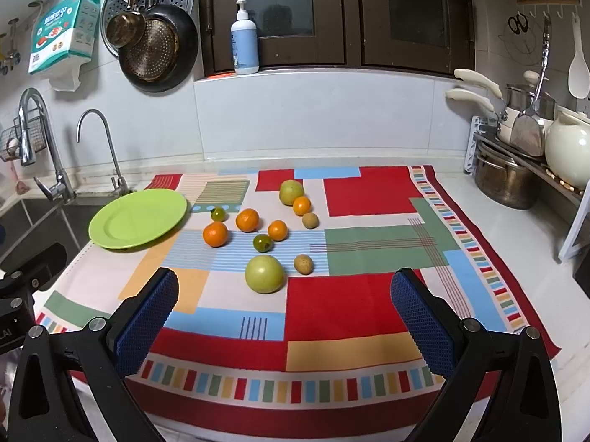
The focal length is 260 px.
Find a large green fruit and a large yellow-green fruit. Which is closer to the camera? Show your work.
Large green fruit: pixel (265, 277), depth ≈ 30.2 cm
Large yellow-green fruit: pixel (291, 190), depth ≈ 48.7 cm
Comparison: 30.2 < 48.7
Closer to the camera: large green fruit
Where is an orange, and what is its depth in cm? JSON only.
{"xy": [214, 233], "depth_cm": 39.3}
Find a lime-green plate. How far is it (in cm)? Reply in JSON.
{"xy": [140, 217], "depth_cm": 48.3}
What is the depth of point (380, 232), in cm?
41.4
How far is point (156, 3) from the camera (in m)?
0.445
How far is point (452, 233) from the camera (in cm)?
38.8
